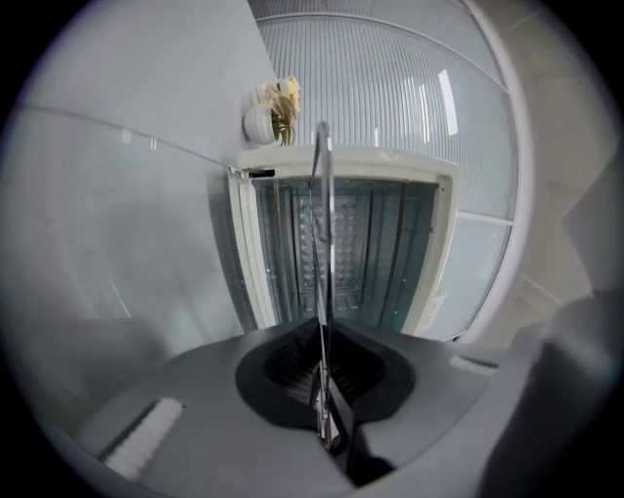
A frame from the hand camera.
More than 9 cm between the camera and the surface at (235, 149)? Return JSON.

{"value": true}

